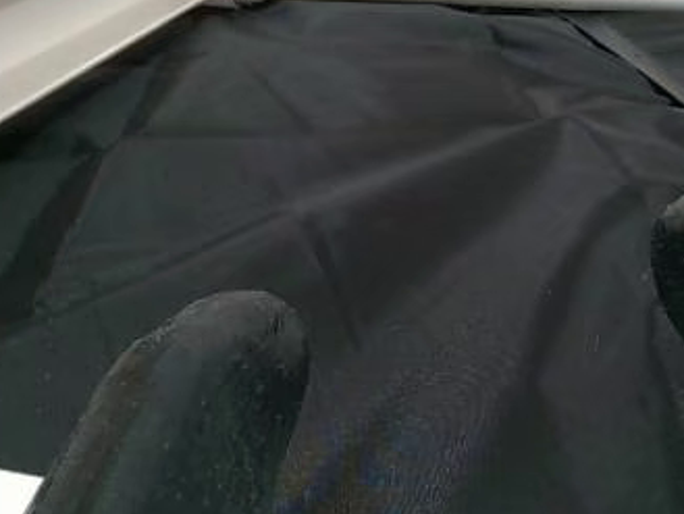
What distance is the surface at (x=163, y=496) from the camera at? [mm]
From where the picture was taken, the surface at (x=163, y=496) is about 66 millimetres away.
What's the 3D distance the surface at (x=375, y=254) to the surface at (x=117, y=425)? [mm]
Taking depth into account, the surface at (x=375, y=254) and the surface at (x=117, y=425) are 203 millimetres apart.
how far between the surface at (x=674, y=300) and the surface at (x=362, y=469)
[mm]
The straight-line distance between the surface at (x=674, y=300) and the surface at (x=362, y=469) is 96 millimetres.
Does the gap between the lens and the surface at (x=362, y=469) exceed 90 millimetres? Write 1 for yes and 0 for no.
1
